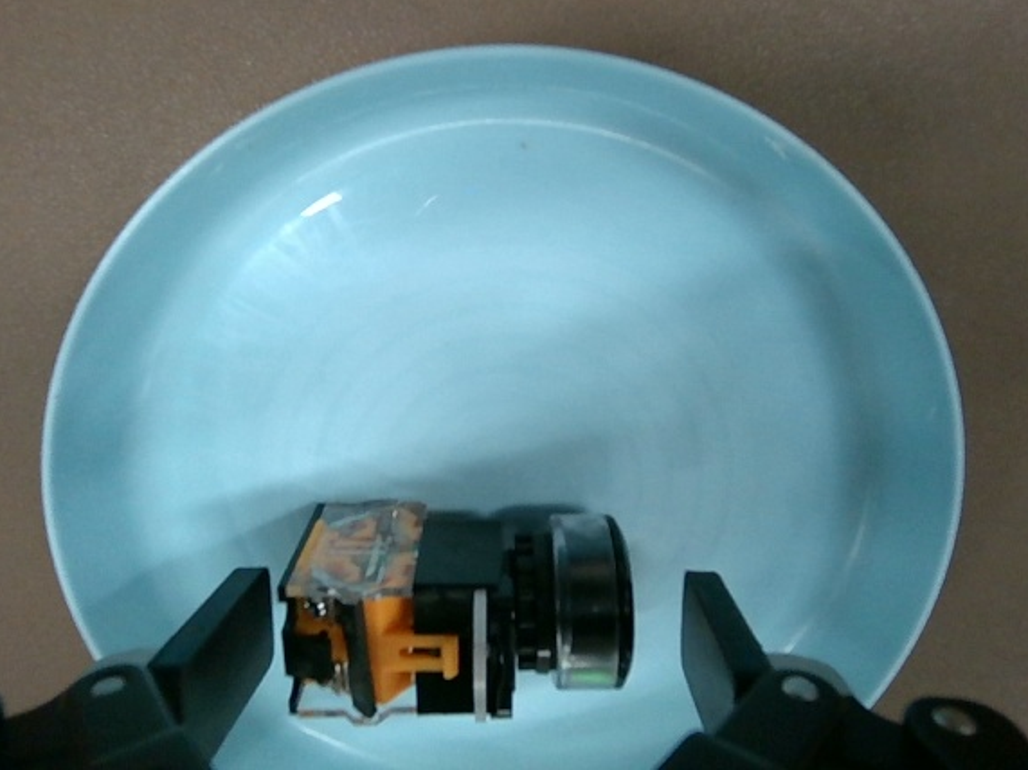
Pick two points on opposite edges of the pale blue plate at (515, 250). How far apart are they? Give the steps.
Actual size ≈ 17.6 cm
Opposite edges: (47, 408), (960, 408)
Size in the image = 960 - 47 = 913 px
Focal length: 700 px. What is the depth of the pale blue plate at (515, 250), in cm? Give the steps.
Distance from the camera = focal length * actual size / size in the image = 700 * 17.6 / 913 = 13.5 cm
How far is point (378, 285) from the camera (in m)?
0.142
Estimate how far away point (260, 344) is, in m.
0.145
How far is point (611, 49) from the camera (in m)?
0.136
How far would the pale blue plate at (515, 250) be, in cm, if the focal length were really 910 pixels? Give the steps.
Distance from the camera = focal length * actual size / size in the image = 910 * 17.6 / 913 = 17.5 cm
